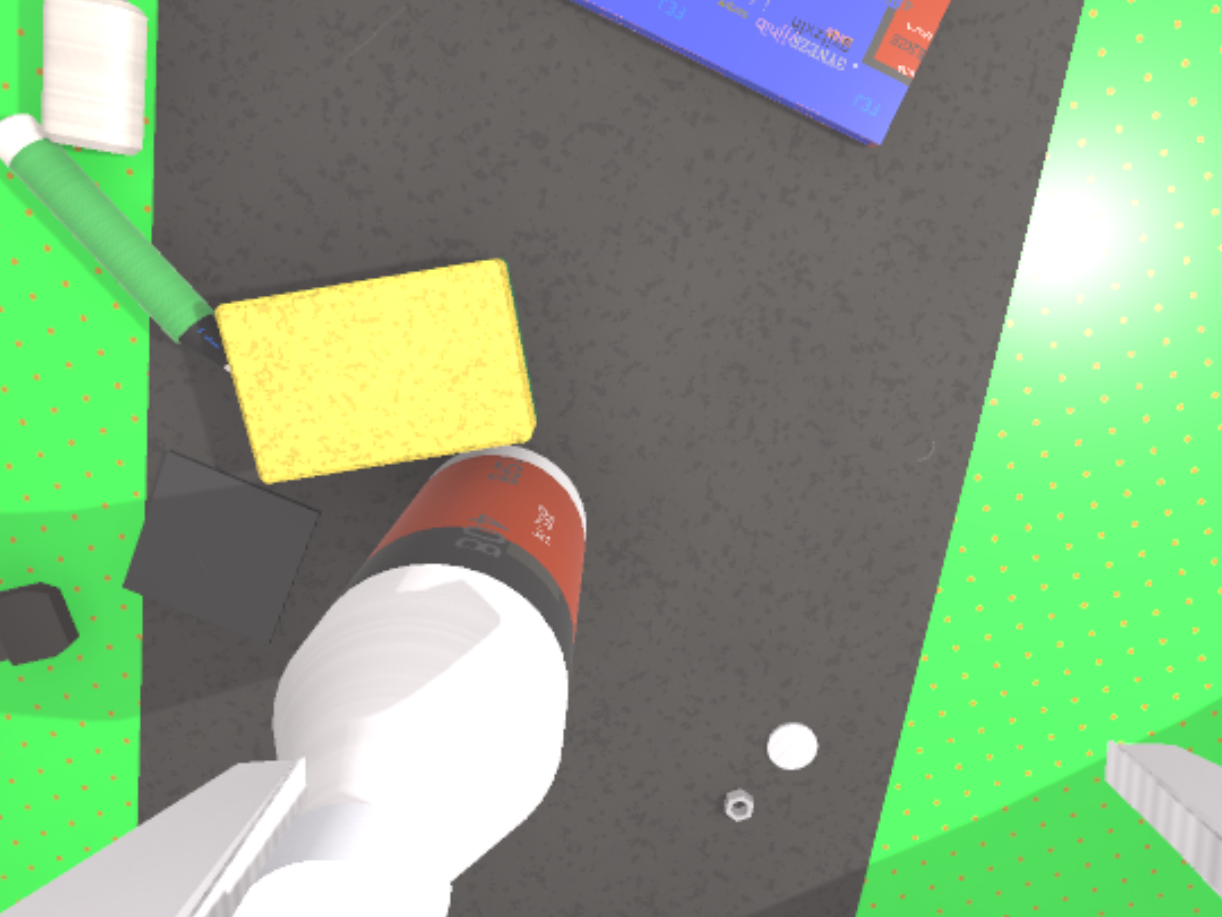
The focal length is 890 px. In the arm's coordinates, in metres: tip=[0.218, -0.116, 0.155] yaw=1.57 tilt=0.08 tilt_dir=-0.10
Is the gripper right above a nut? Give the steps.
Nut: at (738, 811)
Where the gripper would land: (650, 411)
Error right in the picture ≈ 0.032 m
Error up in the picture ≈ -0.156 m
Picture right, in the arm's axes = (cos(yaw), sin(yaw)) = (cos(1.57), sin(1.57)) = (0.001, 1.000)
Picture up, in the arm's axes = (-sin(yaw), cos(yaw)) = (-1.000, 0.001)
Move = error right * picture right + error up * picture up = 0.032 * (0.001, 1.000) + (-0.156) * (-1.000, 0.001) = (0.156, 0.032) m
Goal = tip + move = (0.218, -0.116) + (0.156, 0.032) = (0.374, -0.084) m
Length of the move = sqrt(0.156^2 + 0.032^2) = 0.159 m
Lined up (within 0.02 m)? 0.159 >= 0.02, so no
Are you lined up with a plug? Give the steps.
Plug: at (26, 623)
Where the gripper would land: (650, 411)
Error right in the picture ≈ -0.219 m
Error up in the picture ≈ -0.071 m
Picture right, in the arm's axes = (cos(yaw), sin(yaw)) = (cos(1.57), sin(1.57)) = (0.001, 1.000)
Picture up, in the arm's axes = (-sin(yaw), cos(yaw)) = (-1.000, 0.001)
Move = error right * picture right + error up * picture up = -0.219 * (0.001, 1.000) + (-0.071) * (-1.000, 0.001) = (0.071, -0.219) m
Goal = tip + move = (0.218, -0.116) + (0.071, -0.219) = (0.289, -0.335) m
Length of the move = sqrt(0.071^2 + (-0.219)^2) = 0.230 m
Lined up (within 0.02 m)? 0.230 >= 0.02, so no
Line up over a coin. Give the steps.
Coin: at (793, 746)
Where the gripper would land: (650, 411)
Error right in the picture ≈ 0.052 m
Error up in the picture ≈ -0.129 m
Picture right, in the arm's axes = (cos(yaw), sin(yaw)) = (cos(1.57), sin(1.57)) = (0.001, 1.000)
Picture up, in the arm's axes = (-sin(yaw), cos(yaw)) = (-1.000, 0.001)
Move = error right * picture right + error up * picture up = 0.052 * (0.001, 1.000) + (-0.129) * (-1.000, 0.001) = (0.129, 0.052) m
Goal = tip + move = (0.218, -0.116) + (0.129, 0.052) = (0.347, -0.064) m
Length of the move = sqrt(0.129^2 + 0.052^2) = 0.139 m
Lined up before the move (within 0.02 m)? 0.139 >= 0.02, so no
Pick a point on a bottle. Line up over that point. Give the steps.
Bottle: at (417, 727)
Where the gripper would land: (650, 411)
Error right in the picture ≈ -0.046 m
Error up in the picture ≈ -0.024 m
Picture right, in the arm's axes = (cos(yaw), sin(yaw)) = (cos(1.57), sin(1.57)) = (0.001, 1.000)
Picture up, in the arm's axes = (-sin(yaw), cos(yaw)) = (-1.000, 0.001)
Move = error right * picture right + error up * picture up = -0.046 * (0.001, 1.000) + (-0.024) * (-1.000, 0.001) = (0.024, -0.046) m
Goal = tip + move = (0.218, -0.116) + (0.024, -0.046) = (0.242, -0.162) m
Length of the move = sqrt(0.024^2 + (-0.046)^2) = 0.052 m
Lined up before the move (within 0.02 m)? 0.052 >= 0.02, so no
